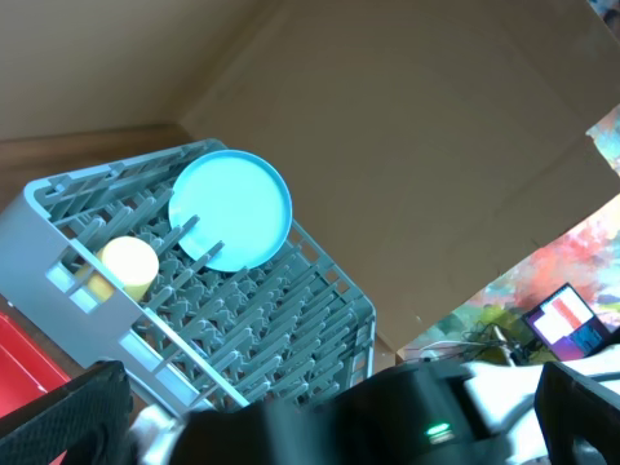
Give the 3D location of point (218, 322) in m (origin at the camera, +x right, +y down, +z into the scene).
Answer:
(-0.133, 0.132, 0.626)

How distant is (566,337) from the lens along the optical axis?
7.729 feet

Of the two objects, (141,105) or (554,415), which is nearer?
(554,415)

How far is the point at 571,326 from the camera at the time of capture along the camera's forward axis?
2.348 metres

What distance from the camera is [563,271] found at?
2250 mm

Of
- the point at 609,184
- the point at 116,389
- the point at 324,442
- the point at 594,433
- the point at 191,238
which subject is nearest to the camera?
the point at 594,433

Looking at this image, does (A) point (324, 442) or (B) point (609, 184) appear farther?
(B) point (609, 184)

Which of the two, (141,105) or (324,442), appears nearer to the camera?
(324,442)

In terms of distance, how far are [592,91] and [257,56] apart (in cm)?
71.9

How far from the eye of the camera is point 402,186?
960 millimetres

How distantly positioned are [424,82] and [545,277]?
6.114 feet

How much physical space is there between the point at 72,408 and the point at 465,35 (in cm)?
96.1

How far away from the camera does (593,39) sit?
803 mm

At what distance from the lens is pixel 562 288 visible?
7.401 ft

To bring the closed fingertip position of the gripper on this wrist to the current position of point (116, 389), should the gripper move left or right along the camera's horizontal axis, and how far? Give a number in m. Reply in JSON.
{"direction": "left", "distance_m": 0.047}

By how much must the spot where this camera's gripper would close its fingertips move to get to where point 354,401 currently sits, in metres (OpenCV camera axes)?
(0.023, 0.070, 0.162)

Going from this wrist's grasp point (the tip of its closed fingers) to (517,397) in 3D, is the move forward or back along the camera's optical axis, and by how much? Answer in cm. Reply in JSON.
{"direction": "forward", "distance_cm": 15.3}

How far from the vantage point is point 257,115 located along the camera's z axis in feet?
3.226

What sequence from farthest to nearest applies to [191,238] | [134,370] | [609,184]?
[609,184] > [191,238] > [134,370]

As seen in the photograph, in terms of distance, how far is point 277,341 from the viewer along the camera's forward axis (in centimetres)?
64.9

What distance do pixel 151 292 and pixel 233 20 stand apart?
22.17 inches

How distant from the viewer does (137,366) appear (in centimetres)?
43.9

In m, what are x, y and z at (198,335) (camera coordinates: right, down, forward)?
(-0.149, 0.138, 0.573)

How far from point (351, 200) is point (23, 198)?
2.276ft

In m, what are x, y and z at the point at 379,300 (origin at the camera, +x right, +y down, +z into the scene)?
(0.176, 0.171, 1.050)

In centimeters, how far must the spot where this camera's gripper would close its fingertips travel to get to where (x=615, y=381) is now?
28.8

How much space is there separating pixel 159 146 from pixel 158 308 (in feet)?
1.418
